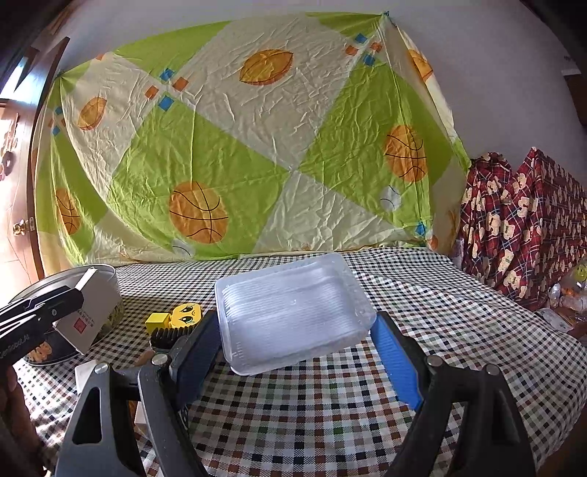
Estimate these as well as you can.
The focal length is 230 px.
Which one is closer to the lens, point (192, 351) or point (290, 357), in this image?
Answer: point (192, 351)
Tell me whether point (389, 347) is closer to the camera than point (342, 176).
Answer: yes
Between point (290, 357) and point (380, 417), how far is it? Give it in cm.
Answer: 10.6 centimetres
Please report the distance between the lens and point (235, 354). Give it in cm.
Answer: 9.6 centimetres
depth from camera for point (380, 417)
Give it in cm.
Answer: 12.9 centimetres
